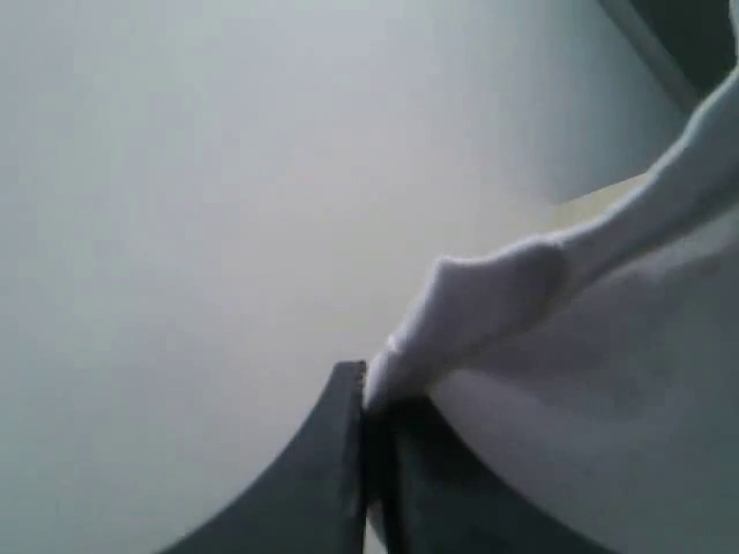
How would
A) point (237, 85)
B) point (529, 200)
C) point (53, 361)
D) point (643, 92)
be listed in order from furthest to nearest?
point (643, 92)
point (529, 200)
point (237, 85)
point (53, 361)

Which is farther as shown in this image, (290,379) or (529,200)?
(529,200)

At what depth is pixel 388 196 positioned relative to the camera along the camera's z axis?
766 mm

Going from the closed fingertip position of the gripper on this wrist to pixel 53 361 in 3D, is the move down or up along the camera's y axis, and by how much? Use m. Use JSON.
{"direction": "down", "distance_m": 0.059}

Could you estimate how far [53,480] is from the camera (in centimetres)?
45.2

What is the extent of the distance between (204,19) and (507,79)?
57.5cm

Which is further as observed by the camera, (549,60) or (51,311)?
(549,60)

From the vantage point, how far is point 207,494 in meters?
0.523

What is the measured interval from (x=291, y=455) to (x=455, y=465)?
23mm

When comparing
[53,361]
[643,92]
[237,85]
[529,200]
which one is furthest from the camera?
[643,92]

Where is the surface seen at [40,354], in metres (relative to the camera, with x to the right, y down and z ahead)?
(-0.266, 0.084, 0.468)

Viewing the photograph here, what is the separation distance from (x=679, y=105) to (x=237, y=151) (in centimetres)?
130.8

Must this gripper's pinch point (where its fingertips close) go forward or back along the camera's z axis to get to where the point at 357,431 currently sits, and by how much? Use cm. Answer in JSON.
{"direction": "back", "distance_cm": 3.1}

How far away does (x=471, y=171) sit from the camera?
0.890m

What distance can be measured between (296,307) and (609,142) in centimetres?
86.2

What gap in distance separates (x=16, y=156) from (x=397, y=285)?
17.11 inches

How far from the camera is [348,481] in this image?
7.4 centimetres

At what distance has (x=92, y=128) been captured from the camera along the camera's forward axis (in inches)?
21.24

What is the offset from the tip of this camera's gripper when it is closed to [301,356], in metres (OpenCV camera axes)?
(-0.073, 0.083, 0.503)

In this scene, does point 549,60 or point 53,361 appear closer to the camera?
point 53,361

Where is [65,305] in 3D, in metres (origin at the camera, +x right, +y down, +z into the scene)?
(-0.257, 0.046, 0.489)

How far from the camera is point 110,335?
0.506 meters

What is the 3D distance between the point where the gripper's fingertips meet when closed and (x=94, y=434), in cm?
44.3

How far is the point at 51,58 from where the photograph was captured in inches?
21.04

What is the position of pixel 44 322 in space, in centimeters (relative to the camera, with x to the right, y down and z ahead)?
(-26.7, 5.9, 47.5)

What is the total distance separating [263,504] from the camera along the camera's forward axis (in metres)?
0.068

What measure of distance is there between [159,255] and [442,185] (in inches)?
17.16
